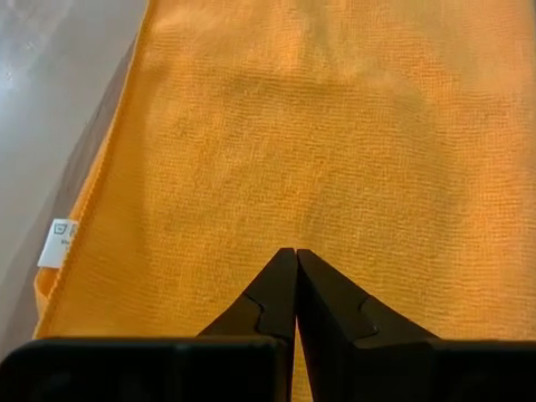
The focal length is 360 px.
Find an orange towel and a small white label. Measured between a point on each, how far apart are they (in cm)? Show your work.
Orange towel: pixel (328, 126), depth ≈ 17.0 cm
Small white label: pixel (63, 229), depth ≈ 16.0 cm
Gap across the image ≈ 12.9 cm
Depth gap = 17.0 - 16.0 = 1.0 cm
Distance = sqrt(gap across the image^2 + depth gap^2) = sqrt(12.9^2 + 1.0^2) = 12.9 cm
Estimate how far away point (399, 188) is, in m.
0.159
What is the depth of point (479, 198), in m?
0.156
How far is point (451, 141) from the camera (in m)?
0.166
